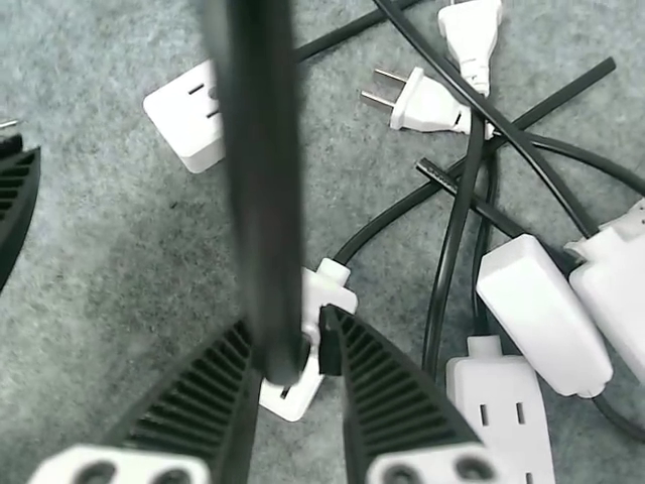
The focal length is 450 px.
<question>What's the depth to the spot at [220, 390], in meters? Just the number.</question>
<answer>0.092</answer>
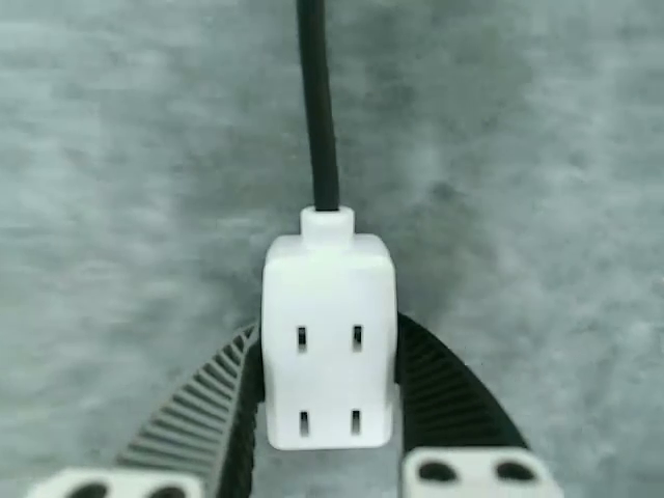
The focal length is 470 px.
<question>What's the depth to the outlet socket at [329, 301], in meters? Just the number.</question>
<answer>0.095</answer>
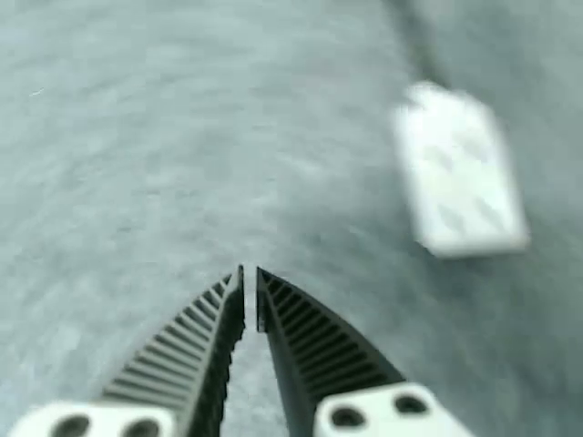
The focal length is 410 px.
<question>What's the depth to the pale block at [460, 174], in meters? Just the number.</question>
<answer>0.137</answer>
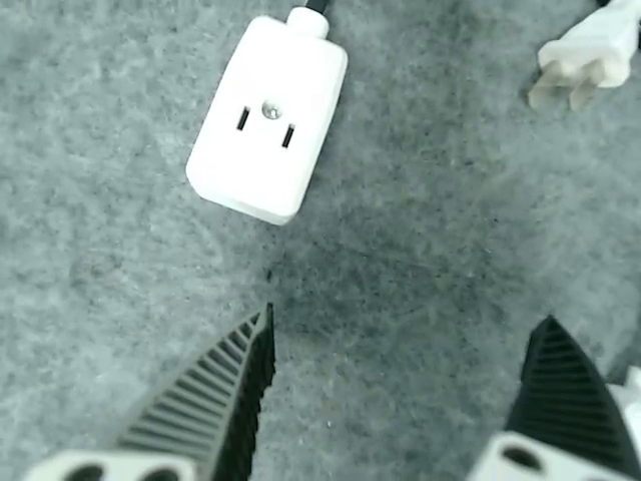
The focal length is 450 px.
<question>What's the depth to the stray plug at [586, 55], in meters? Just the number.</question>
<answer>0.129</answer>
